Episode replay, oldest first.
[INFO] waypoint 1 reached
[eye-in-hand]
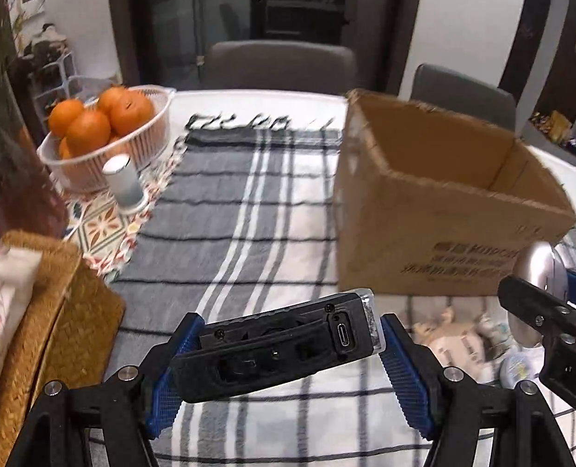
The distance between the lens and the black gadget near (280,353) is 90 mm.
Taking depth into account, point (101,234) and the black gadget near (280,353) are 338 mm apart.
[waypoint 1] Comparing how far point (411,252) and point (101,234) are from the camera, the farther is point (101,234).
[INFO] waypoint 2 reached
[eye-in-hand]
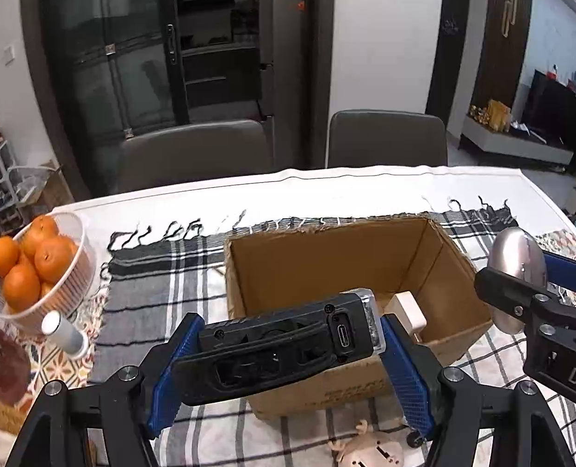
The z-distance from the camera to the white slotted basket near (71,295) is 350 mm.
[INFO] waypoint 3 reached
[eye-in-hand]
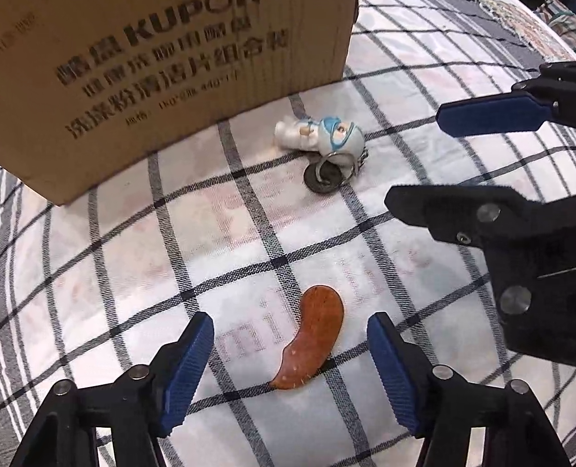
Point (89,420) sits 57 mm from the camera.
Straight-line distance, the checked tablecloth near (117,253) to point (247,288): 85 mm.
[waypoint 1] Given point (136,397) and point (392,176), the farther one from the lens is point (392,176).
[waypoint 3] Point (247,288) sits 145 mm from the camera.
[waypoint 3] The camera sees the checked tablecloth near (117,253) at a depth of 152 mm.
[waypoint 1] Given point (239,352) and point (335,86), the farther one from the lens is point (335,86).
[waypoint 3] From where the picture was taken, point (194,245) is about 153 mm away.
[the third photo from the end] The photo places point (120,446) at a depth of 45 mm.
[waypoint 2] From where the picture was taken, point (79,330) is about 336 mm away.
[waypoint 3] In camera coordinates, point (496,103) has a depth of 88 mm.
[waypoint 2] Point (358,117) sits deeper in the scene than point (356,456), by 458 mm.
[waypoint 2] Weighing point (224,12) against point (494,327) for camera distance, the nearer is point (494,327).
